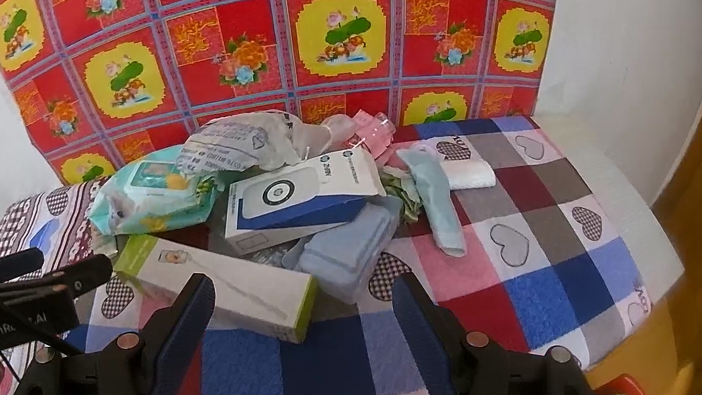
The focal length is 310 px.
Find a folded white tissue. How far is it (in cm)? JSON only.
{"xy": [471, 174], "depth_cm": 33.9}
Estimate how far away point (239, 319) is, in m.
0.247
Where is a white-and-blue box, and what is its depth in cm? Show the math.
Location: (299, 200)
Edges: (226, 223), (378, 175)
Apparent size = sqrt((378 - 226)^2 + (223 - 175)^2) = 159 px
Physical size ≈ 15.1 cm
Distance from the camera = focal length * physical size / apparent size = 310 * 15.1 / 159 = 29.4 cm
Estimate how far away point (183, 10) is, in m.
0.302
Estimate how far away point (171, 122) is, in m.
0.410
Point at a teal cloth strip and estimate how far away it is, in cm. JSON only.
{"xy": [435, 200], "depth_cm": 28.3}
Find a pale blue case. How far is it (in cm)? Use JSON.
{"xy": [344, 256], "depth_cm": 27.4}
